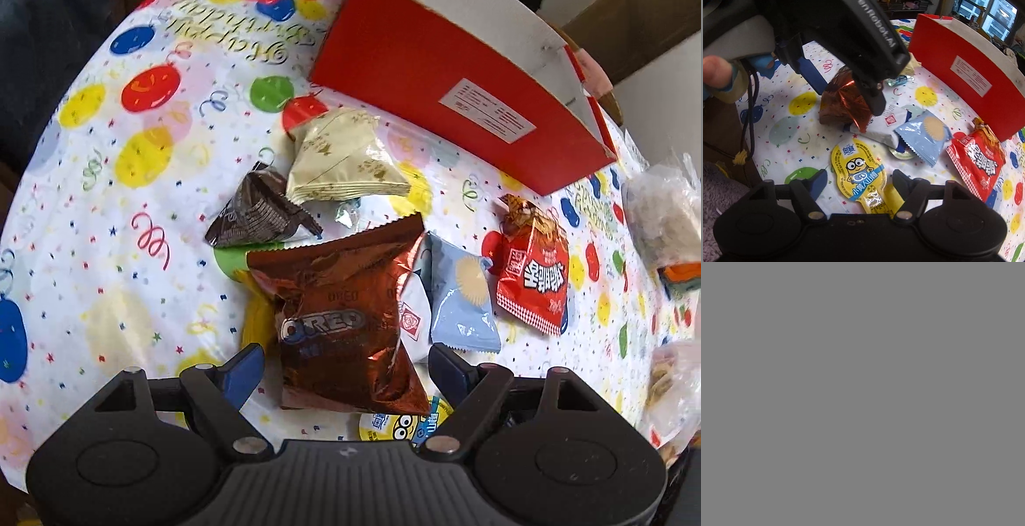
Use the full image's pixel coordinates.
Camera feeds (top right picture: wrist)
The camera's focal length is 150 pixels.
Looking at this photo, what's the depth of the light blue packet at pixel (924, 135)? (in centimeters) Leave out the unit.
16.9
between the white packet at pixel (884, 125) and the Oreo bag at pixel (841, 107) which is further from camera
white packet
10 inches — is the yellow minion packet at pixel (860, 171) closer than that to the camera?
yes
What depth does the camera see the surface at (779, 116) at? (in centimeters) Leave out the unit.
19.5
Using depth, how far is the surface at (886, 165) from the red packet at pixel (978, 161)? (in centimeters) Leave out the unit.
13.2
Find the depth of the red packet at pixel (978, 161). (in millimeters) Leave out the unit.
156
